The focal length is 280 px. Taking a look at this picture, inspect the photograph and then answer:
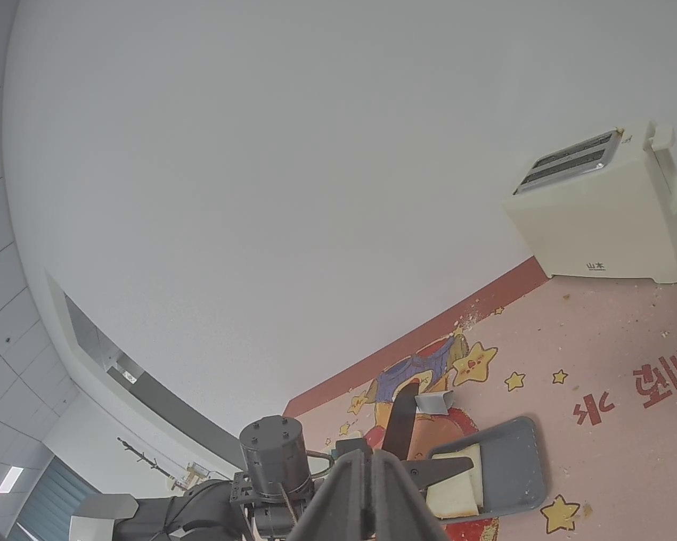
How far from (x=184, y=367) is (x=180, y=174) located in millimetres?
968

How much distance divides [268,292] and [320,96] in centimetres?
49.1

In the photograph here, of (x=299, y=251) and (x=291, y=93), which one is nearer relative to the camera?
(x=291, y=93)

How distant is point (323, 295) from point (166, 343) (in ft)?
3.01

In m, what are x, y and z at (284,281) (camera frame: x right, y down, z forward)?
(-0.139, 0.028, 0.701)

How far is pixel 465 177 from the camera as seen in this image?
0.44 m

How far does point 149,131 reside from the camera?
604mm

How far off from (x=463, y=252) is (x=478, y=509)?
43.6 cm

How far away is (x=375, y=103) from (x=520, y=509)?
59.0 centimetres

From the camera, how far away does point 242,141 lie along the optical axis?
54.7 cm

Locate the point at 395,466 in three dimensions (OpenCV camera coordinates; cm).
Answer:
(1.6, 5.7, 6.6)

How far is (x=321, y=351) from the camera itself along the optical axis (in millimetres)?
791

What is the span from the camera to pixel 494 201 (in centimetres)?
44.2

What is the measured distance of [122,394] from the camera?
2.57m

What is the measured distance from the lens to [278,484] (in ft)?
0.63

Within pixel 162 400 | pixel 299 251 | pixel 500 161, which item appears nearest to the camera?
pixel 500 161

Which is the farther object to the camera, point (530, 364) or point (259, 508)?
point (530, 364)

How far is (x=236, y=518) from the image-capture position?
0.609 ft

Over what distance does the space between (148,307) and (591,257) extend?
4.455ft

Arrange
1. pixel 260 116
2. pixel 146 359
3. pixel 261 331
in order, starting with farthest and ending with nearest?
pixel 146 359, pixel 261 331, pixel 260 116

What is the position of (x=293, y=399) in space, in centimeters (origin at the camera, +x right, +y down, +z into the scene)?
(-18.4, 49.2, 98.3)

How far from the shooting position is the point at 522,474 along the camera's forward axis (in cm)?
19.7

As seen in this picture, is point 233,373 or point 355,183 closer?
point 355,183
